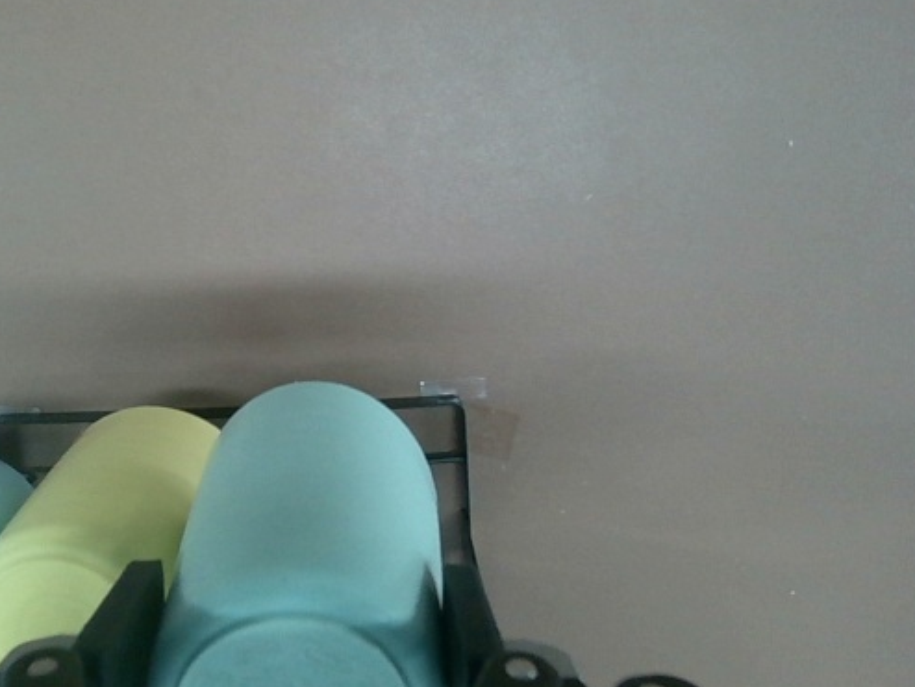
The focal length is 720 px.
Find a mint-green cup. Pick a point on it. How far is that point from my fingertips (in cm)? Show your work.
Where the fingertips would meet: at (307, 599), depth ≈ 16.4 cm
Mint-green cup: at (300, 606), depth ≈ 12.4 cm
Forward = object depth − fingertip depth = 12.4 − 16.4 = -4.0 cm
Right of the fingertips ≈ 0.1 cm
Down from the fingertips ≈ -1.3 cm
Distance = √(forward² + right² + down²) = √((-4.0)² + 0.1² + (-1.3)²) = 4.2 cm
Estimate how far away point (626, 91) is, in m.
0.307
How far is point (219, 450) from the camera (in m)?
0.182
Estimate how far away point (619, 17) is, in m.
0.302
